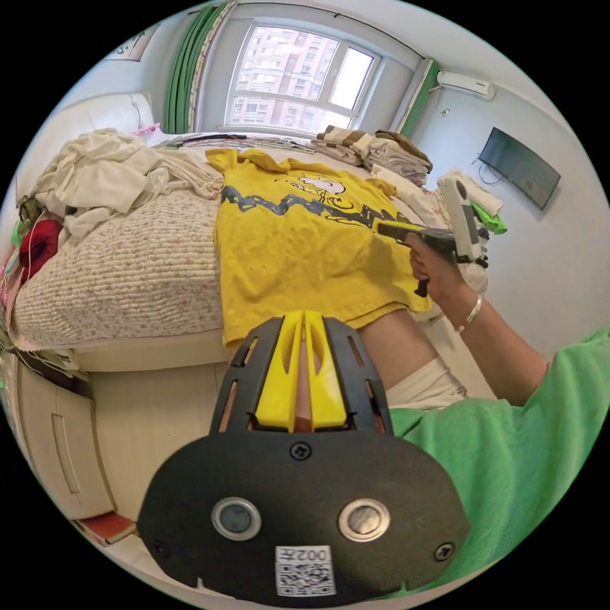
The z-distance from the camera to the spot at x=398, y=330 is 32 cm.
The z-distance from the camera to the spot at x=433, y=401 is 25 cm.
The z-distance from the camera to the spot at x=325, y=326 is 11 cm.
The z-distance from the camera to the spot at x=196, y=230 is 27 cm.
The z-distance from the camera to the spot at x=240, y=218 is 29 cm.
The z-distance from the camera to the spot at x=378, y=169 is 78 cm.
